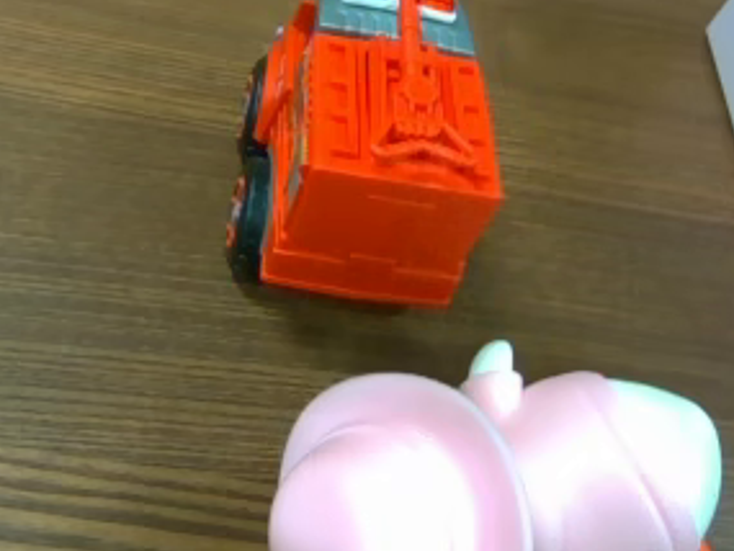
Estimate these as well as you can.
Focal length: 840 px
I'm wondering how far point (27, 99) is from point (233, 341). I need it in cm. 10.9
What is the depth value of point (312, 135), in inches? 7.4
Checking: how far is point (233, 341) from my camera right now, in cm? 22.9
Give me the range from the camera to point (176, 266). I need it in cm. 23.8
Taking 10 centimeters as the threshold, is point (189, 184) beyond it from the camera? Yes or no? yes
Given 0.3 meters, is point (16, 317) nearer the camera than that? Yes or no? yes
